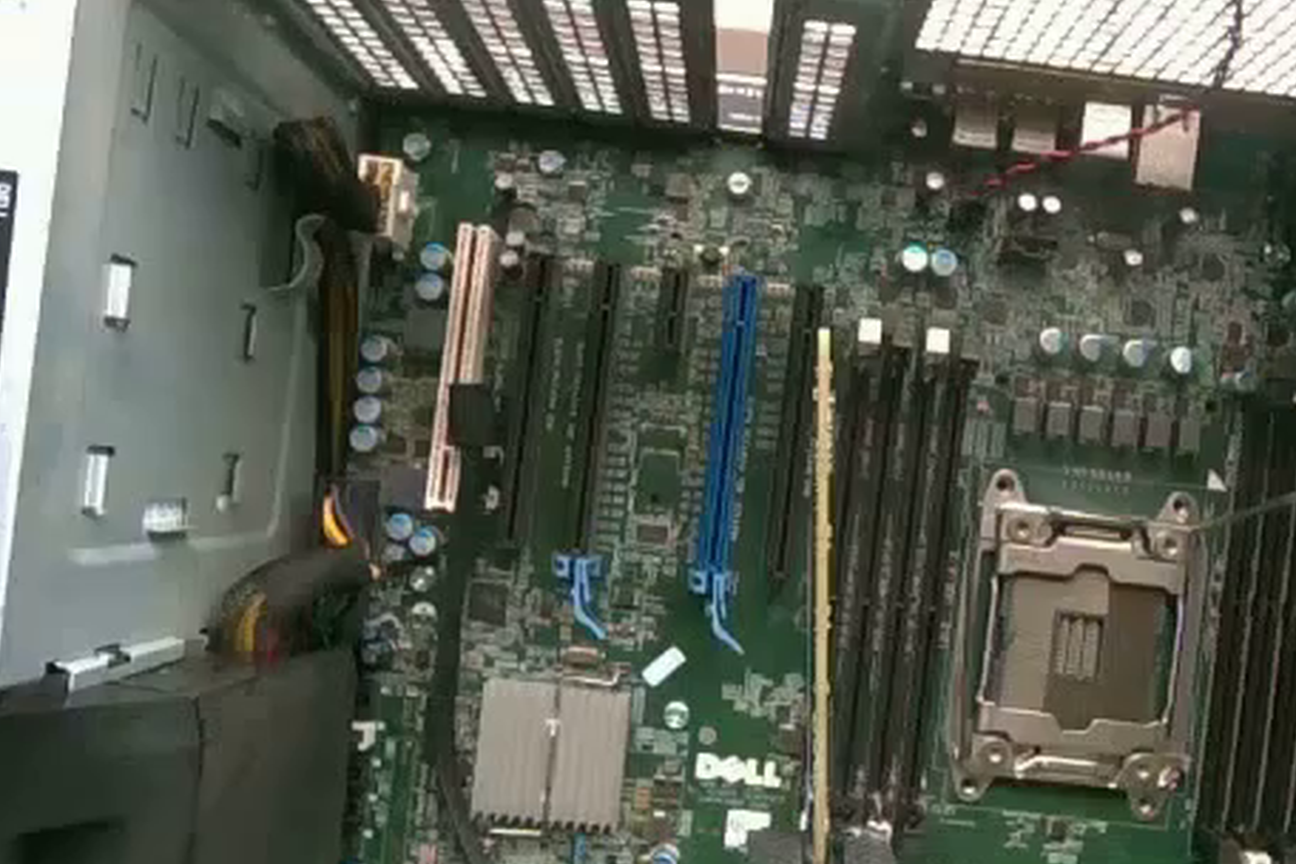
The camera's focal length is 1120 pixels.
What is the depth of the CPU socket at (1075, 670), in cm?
34.8
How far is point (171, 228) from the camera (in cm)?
24.3
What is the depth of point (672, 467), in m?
0.35
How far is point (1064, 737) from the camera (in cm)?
34.5
